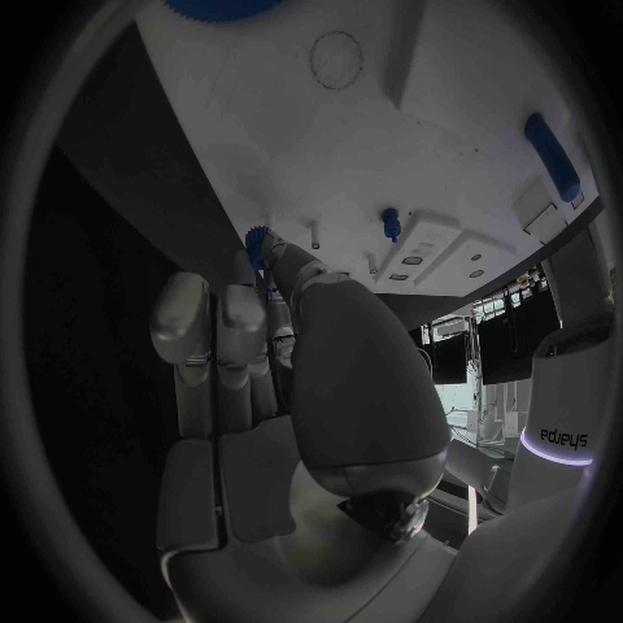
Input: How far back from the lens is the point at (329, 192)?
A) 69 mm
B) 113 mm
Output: B) 113 mm
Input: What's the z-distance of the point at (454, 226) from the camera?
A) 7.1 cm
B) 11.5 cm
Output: B) 11.5 cm
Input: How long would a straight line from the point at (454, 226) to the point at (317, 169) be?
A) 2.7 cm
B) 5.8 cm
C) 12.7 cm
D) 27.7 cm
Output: C) 12.7 cm
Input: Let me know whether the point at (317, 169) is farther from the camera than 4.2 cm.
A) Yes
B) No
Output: A) Yes
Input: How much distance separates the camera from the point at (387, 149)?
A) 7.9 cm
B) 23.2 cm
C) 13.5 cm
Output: A) 7.9 cm
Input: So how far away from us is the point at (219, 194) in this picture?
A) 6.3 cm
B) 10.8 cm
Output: B) 10.8 cm
